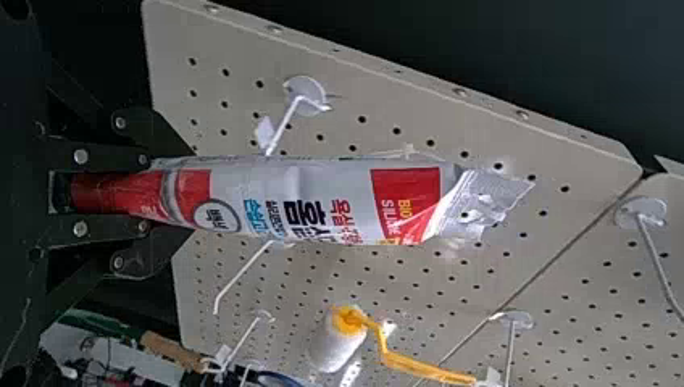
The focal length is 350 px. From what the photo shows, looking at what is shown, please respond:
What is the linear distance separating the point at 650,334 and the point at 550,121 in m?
0.280

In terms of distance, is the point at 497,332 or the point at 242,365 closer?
the point at 497,332

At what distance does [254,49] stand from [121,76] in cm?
16.5

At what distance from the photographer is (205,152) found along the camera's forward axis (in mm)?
338

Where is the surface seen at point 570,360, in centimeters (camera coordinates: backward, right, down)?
(-42.1, 27.7, 20.5)

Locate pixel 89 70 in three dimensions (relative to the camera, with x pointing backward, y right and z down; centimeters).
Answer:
(-34.1, -25.0, -12.1)

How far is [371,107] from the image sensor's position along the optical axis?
273mm

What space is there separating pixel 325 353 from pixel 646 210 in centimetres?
29.3

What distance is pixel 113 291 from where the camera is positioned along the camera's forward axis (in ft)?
2.089

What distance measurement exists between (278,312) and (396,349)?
0.572ft

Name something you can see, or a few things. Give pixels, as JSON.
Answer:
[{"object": "tube", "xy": [307, 200]}]

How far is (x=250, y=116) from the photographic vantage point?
0.302 metres

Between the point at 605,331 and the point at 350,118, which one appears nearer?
the point at 350,118

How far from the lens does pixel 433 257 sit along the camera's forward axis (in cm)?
36.0

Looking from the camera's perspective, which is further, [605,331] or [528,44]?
[605,331]

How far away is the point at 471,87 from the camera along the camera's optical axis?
28.4 centimetres

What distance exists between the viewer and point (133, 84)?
13.36 inches

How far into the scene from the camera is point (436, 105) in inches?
10.30
